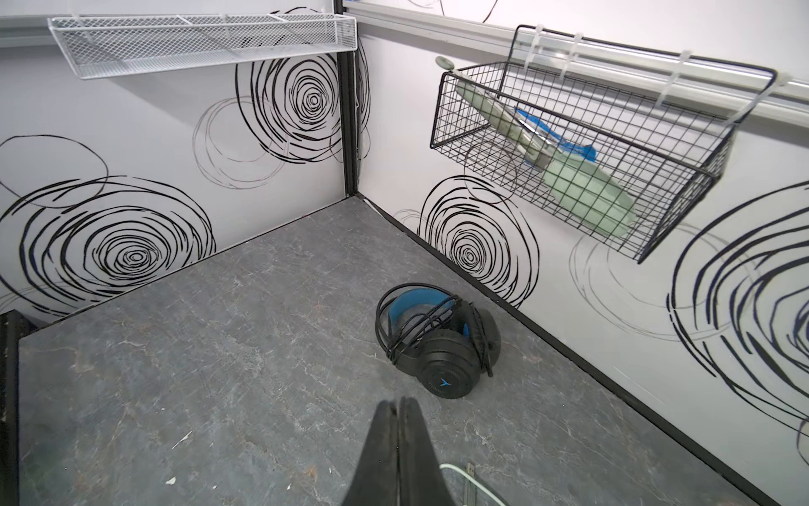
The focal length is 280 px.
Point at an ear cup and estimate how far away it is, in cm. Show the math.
Pixel: (448, 375)
Edges: (447, 398), (451, 330)
Span in the image = sqrt((451 - 447)^2 + (398 - 330)^2) = 68 px
True span: about 9.6 cm
Distance = focal length * true span / span in the image = 280 * 9.6 / 68 = 39.5 cm
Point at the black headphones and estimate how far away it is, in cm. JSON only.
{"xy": [439, 341], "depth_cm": 41.9}
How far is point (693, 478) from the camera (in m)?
0.40
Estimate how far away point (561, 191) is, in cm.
28.3
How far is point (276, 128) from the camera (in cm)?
66.9
